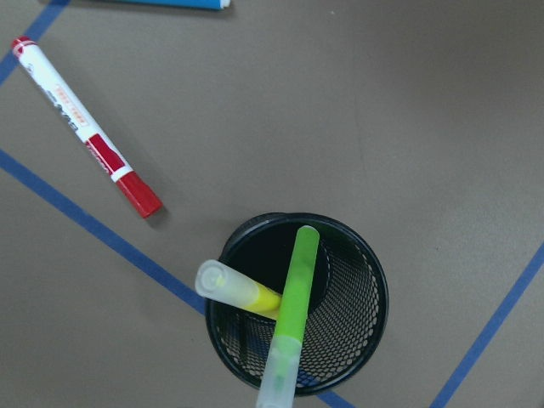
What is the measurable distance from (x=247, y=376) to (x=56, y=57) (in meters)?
0.233

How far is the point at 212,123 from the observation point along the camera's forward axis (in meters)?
0.270

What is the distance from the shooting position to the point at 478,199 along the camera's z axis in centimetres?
29.0

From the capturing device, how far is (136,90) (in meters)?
0.264

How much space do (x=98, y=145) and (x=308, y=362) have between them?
18.4 cm

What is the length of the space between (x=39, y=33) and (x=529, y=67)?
1.148 feet

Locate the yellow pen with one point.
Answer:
(242, 294)

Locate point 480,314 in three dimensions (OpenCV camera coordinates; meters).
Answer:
(0.155, 0.084, 0.291)

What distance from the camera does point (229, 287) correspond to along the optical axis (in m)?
0.162

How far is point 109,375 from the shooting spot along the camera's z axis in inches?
10.36

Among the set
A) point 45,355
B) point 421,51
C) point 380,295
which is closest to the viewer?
point 380,295

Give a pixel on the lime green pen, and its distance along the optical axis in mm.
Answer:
[294,297], 183 mm

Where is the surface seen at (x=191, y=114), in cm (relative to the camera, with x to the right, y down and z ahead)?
(-5.5, -6.0, 26.8)

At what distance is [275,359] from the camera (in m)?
0.163

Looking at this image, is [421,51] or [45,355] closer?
[45,355]

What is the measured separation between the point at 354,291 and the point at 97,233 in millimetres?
171

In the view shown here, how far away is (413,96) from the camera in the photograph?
0.285 meters

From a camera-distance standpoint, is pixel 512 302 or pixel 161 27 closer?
pixel 161 27

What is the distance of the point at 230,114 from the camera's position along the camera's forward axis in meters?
0.271
